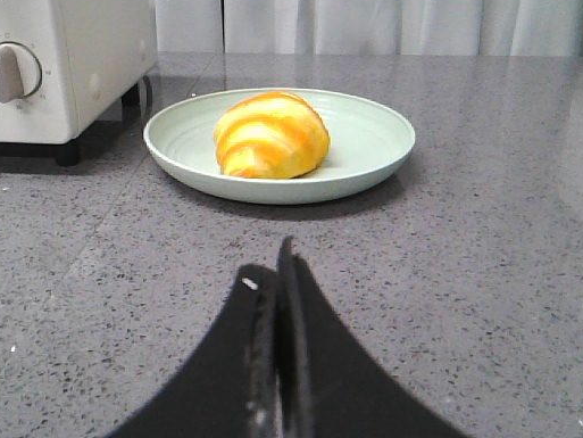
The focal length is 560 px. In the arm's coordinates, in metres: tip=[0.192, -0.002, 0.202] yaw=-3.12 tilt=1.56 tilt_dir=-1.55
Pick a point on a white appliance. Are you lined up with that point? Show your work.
White appliance: pixel (31, 31)
Spot straight below the gripper: below the image
Error right in the image: about -0.149 m
Error up in the image: about 0.255 m
Image right, in the arm's axes = (cos(yaw), sin(yaw)) = (cos(-3.12), sin(-3.12)) = (-1.000, -0.022)
Image up, in the arm's axes = (-sin(yaw), cos(yaw)) = (0.022, -1.000)
Move = error right * image right + error up * image up = -0.149 * (-1.000, -0.022) + 0.255 * (0.022, -1.000) = (0.155, -0.252) m
New position = tip + move = (0.192, -0.002) + (0.155, -0.252) = (0.347, -0.254) m
Distance to move = sqrt(0.155^2 + (-0.252)^2) = 0.296 m
Lined up (within 0.02 m)? 0.296 >= 0.02, so no
